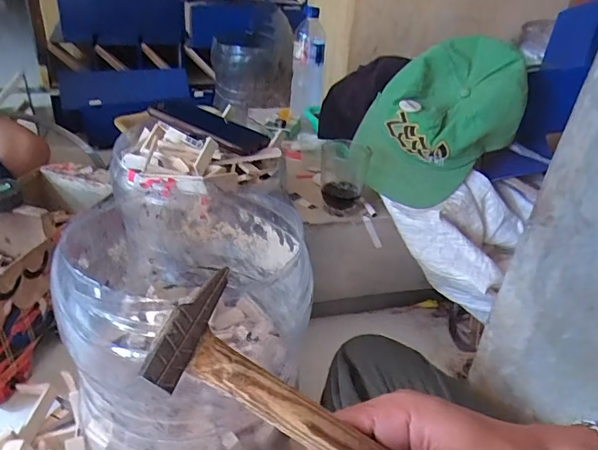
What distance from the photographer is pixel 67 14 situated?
127.2 centimetres

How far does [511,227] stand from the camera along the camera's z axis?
2.367 feet

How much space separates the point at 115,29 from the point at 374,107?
3.054 feet

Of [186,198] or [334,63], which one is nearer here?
[186,198]

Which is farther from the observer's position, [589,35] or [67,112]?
[67,112]

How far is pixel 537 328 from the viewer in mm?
551

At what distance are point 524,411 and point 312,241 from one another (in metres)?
0.347

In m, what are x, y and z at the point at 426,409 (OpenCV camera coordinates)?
(0.068, 0.099, 0.254)

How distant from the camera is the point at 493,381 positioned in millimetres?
631

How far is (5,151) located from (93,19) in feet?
1.824

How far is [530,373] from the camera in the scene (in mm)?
568

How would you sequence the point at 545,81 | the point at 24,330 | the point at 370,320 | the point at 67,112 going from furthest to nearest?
1. the point at 67,112
2. the point at 370,320
3. the point at 545,81
4. the point at 24,330

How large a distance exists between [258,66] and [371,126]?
0.628 metres

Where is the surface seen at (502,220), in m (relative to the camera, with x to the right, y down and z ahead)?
(0.305, -0.007, 0.709)

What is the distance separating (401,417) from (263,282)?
35.0 cm

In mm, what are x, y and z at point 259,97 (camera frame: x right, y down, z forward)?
(-100, -323, 1199)

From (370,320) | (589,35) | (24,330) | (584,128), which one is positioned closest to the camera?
(584,128)

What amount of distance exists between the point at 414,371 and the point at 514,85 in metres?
0.400

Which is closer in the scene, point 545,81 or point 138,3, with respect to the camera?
point 545,81

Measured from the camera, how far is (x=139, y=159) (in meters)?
0.613

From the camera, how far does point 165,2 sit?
1288 millimetres

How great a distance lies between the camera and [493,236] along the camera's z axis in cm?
71.3

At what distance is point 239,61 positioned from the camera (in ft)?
3.655
